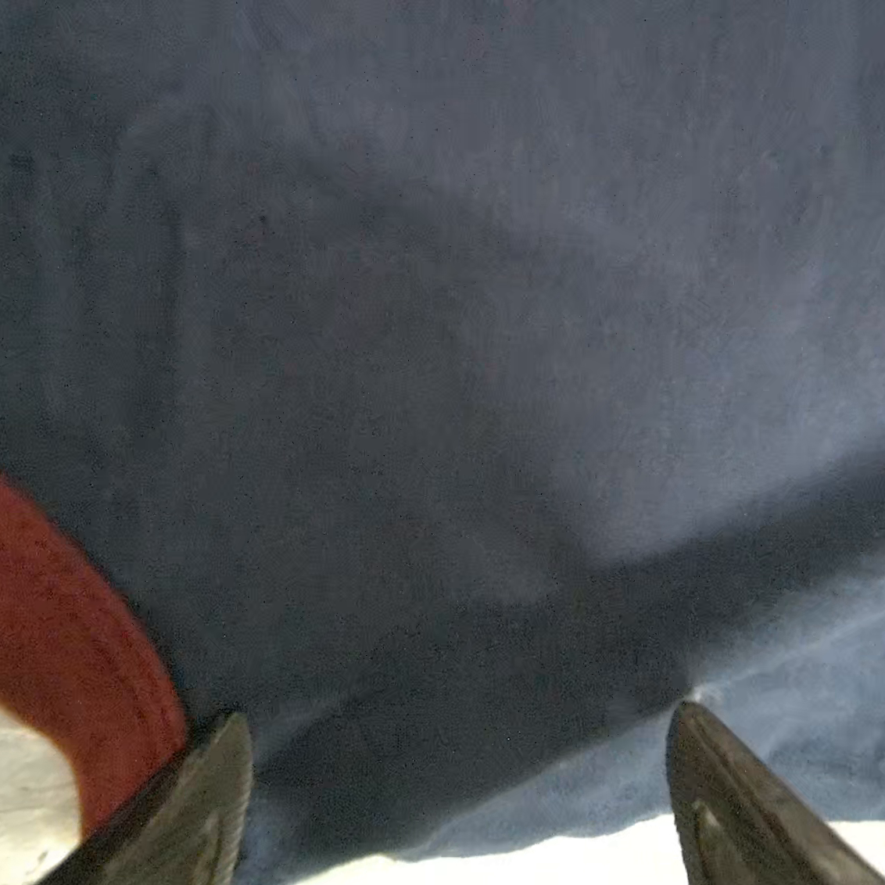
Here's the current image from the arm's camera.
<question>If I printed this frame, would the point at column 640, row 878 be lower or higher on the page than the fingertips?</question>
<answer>lower</answer>
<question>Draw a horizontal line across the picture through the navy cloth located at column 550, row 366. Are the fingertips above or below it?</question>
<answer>below</answer>
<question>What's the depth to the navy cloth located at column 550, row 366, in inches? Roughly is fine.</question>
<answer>3</answer>
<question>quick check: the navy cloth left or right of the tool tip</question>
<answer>right</answer>
